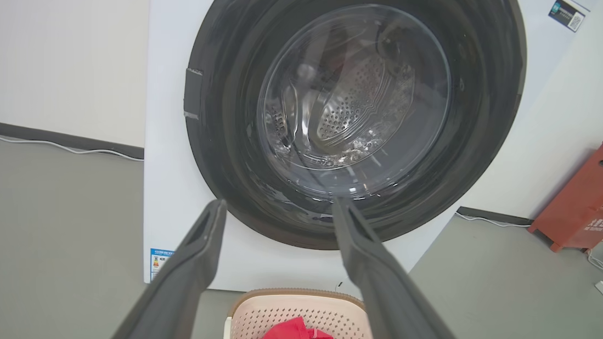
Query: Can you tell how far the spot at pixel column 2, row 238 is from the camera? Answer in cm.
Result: 49.0
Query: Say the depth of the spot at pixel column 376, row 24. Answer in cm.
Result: 34.7
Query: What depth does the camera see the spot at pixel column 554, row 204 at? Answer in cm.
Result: 115.2
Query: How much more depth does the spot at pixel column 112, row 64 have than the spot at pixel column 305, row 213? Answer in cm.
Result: 29.4
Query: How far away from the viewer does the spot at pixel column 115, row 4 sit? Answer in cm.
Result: 65.6
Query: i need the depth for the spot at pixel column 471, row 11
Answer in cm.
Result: 32.4
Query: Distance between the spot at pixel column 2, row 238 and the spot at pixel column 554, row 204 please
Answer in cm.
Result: 180.5
